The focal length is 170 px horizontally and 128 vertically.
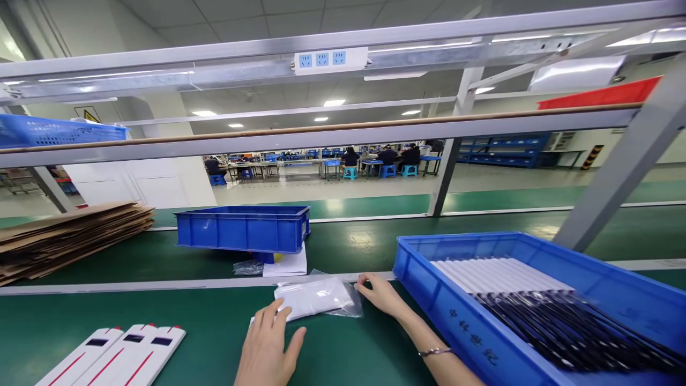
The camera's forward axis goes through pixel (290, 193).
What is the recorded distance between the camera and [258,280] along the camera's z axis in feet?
1.769

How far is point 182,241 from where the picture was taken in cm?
63.7

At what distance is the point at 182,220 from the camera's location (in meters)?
0.627

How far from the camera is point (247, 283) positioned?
0.534 m

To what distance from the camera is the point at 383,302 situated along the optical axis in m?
0.368

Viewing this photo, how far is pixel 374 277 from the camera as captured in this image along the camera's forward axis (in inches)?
17.17

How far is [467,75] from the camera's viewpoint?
25.38 inches

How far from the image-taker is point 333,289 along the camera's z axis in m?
0.469

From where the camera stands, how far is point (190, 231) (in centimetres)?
62.2

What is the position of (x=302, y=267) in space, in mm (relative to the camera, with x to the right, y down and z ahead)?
(41, 336, 578)
